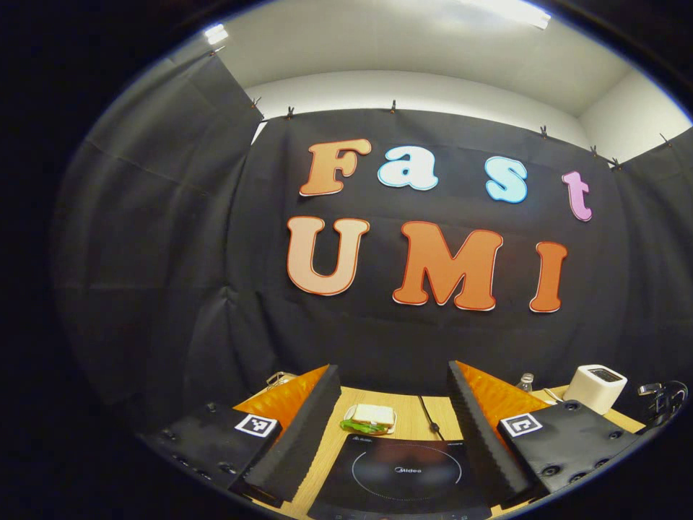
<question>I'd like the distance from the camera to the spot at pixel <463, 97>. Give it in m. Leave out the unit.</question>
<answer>1.242</answer>
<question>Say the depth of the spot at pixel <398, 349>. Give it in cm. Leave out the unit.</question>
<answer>72.1</answer>
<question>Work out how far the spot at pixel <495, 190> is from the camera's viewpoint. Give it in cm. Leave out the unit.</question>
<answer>66.5</answer>
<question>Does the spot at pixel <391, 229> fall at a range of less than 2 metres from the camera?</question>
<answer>yes</answer>
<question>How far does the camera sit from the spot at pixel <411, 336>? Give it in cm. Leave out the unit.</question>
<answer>70.9</answer>
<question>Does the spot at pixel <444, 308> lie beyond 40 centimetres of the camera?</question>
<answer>yes</answer>
